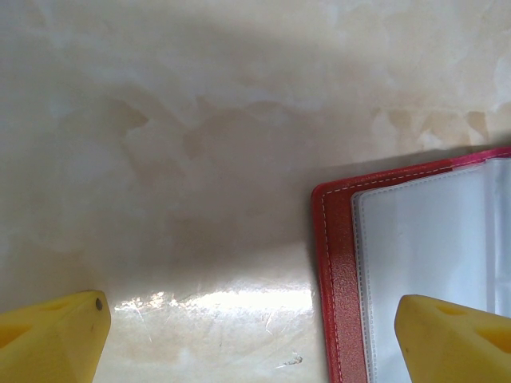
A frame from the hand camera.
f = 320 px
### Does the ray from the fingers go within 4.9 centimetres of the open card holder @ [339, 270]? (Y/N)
Y.

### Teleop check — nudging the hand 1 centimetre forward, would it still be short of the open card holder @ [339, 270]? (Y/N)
Y.

